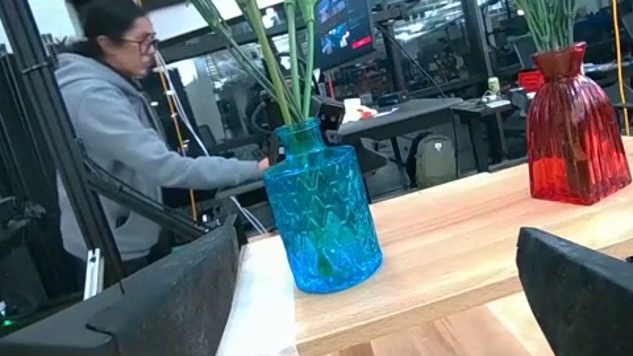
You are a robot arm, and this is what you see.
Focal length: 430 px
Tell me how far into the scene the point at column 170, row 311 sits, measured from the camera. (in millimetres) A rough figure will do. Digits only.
74
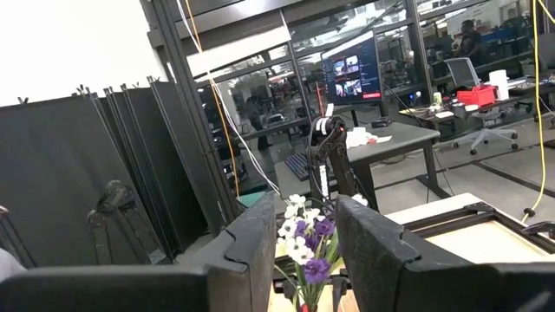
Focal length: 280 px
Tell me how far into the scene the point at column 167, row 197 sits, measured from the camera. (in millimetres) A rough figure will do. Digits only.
2783
